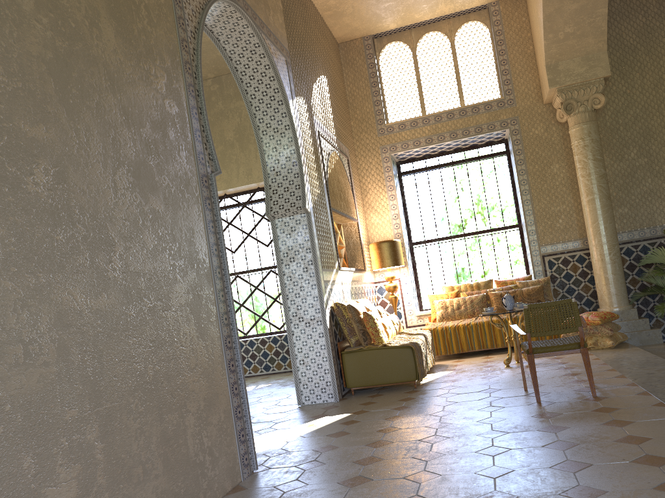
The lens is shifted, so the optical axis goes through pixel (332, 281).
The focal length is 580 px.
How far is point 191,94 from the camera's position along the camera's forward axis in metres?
5.86

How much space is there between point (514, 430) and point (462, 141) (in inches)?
368

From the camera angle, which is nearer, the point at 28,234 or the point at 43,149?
the point at 28,234

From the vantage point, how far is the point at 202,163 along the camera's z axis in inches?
231

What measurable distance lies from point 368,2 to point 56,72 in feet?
33.6

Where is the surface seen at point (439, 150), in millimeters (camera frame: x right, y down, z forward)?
(2685, -3280, 14453)

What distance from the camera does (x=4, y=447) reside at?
3040 mm

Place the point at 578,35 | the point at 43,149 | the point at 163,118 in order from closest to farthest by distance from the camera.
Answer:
the point at 43,149 < the point at 163,118 < the point at 578,35

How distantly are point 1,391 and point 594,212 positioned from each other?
11720 millimetres

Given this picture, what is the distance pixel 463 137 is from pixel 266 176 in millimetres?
6096

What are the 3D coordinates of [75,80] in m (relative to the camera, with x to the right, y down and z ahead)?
(-1.83, -1.43, 4.10)

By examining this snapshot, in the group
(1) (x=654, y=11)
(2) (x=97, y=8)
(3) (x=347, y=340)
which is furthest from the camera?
(1) (x=654, y=11)

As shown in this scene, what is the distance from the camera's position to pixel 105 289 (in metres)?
4.05

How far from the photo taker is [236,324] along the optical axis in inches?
234

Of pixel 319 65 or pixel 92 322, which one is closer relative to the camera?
pixel 92 322

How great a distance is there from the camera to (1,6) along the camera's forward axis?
139 inches

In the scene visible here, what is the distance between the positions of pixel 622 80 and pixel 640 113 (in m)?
0.84

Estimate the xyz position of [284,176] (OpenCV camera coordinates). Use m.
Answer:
(-0.78, -1.71, 9.43)

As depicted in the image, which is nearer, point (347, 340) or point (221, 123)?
point (347, 340)

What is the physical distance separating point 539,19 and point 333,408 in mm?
8999

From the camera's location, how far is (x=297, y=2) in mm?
10938

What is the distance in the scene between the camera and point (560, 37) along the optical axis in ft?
38.4

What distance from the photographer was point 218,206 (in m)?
5.99
